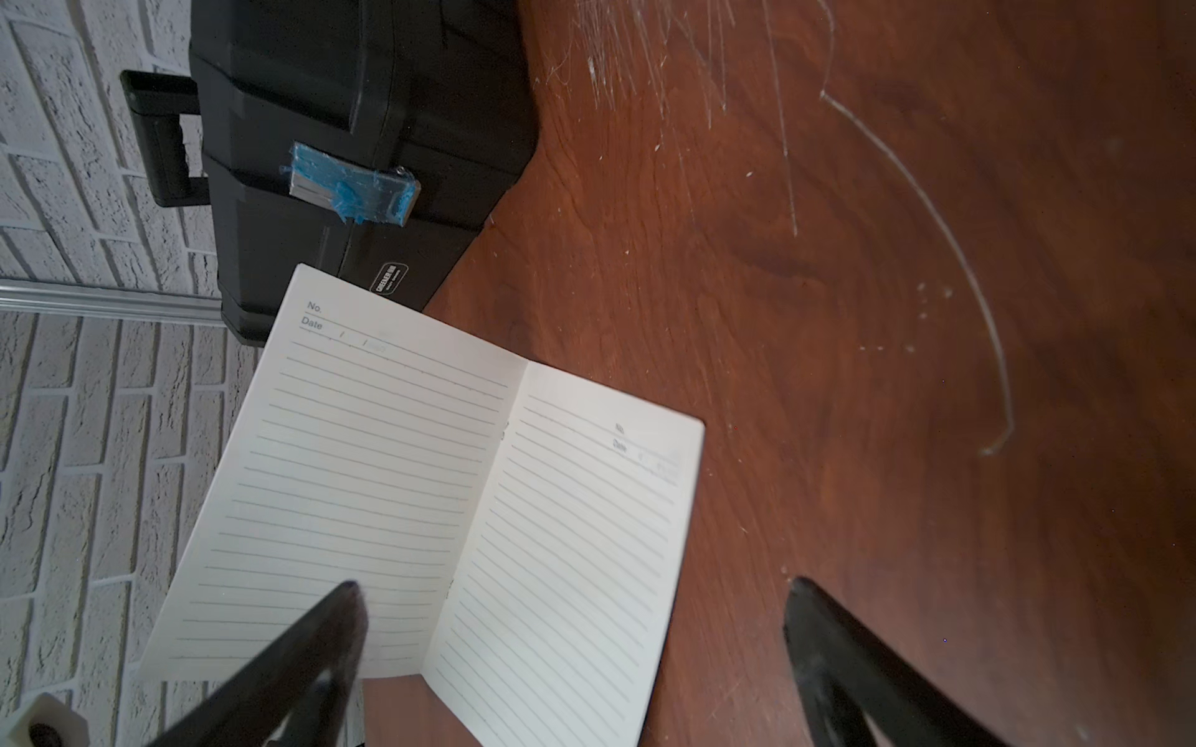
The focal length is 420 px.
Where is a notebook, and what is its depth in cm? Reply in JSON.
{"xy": [430, 468], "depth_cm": 26.9}
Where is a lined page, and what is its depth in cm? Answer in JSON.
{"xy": [542, 660], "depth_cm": 23.9}
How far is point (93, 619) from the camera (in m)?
0.587
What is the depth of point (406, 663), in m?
0.282
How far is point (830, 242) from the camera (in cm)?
13.8
